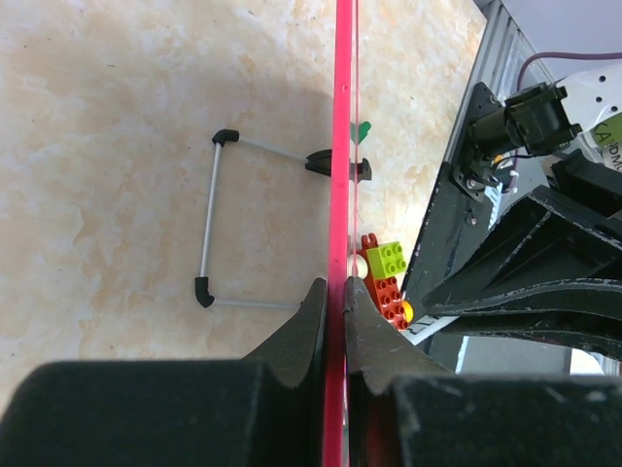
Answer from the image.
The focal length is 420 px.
The depth at point [51, 269] is 29.9 centimeters.
Looking at point [306, 197] and point [39, 305], the one further back is point [306, 197].
The z-distance from the camera to point [8, 94] is 30.1 centimeters.
